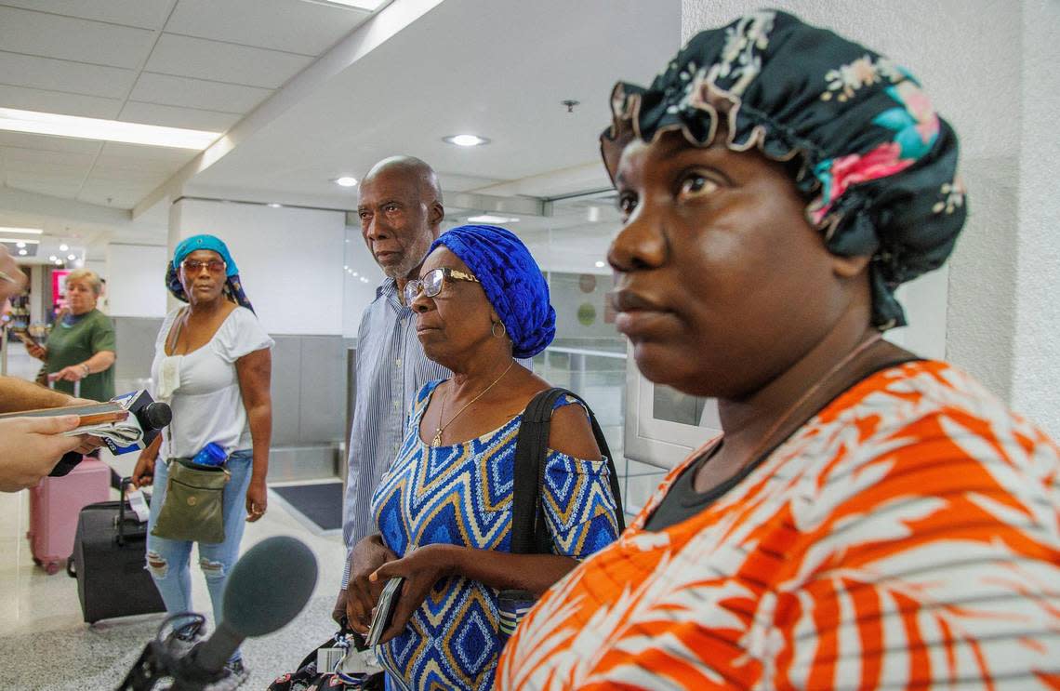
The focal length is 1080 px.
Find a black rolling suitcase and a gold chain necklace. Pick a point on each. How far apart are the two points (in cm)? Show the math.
Black rolling suitcase: pixel (112, 563), depth ~ 422.7 cm
Gold chain necklace: pixel (442, 411), depth ~ 226.0 cm
Offset in the image plane ~ 161.9 cm
Depth offset = 422.7 - 226.0 = 196.7 cm
Straight-line distance = sqrt(offset in the image plane**2 + depth offset**2) = sqrt(161.9**2 + 196.7**2) = 254.8 cm
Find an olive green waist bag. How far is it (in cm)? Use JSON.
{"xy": [193, 502], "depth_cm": 343.1}
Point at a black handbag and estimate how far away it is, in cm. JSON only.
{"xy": [530, 493], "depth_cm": 199.9}
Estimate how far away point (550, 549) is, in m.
2.011
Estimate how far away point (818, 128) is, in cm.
127.7
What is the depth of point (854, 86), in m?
1.276
